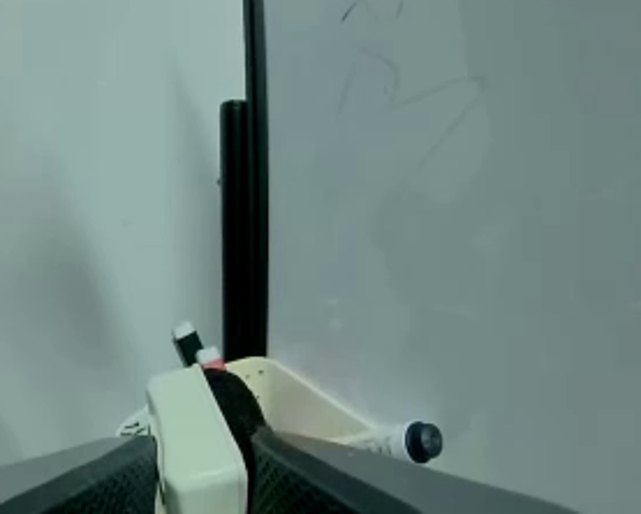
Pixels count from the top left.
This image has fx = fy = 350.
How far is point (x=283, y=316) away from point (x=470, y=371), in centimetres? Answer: 11 centimetres.
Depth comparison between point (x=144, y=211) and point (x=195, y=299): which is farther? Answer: Point (x=195, y=299).
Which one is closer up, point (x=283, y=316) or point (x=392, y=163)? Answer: Point (x=392, y=163).
